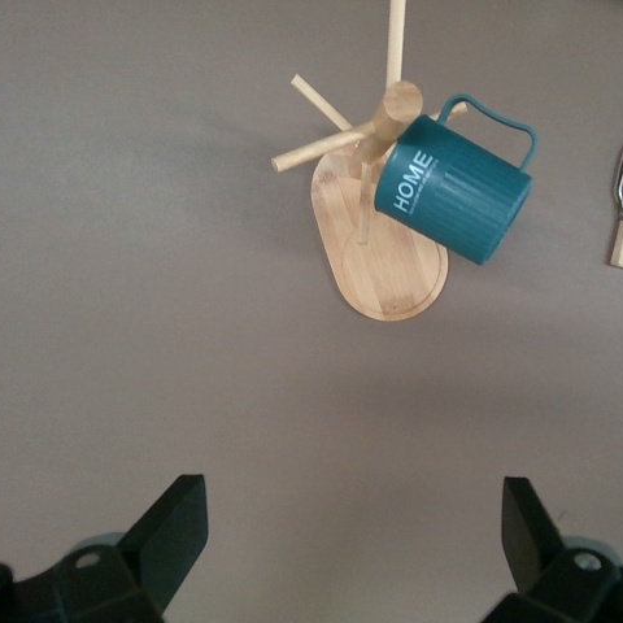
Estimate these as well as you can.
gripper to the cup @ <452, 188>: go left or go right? It's right for the cup @ <452, 188>.
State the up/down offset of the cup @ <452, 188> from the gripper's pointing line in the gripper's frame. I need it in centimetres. Go 13.6cm up.
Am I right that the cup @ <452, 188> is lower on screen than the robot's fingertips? No.
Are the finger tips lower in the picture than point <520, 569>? No.
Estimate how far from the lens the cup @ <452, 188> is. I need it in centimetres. Roughly 35.7cm from the viewpoint.
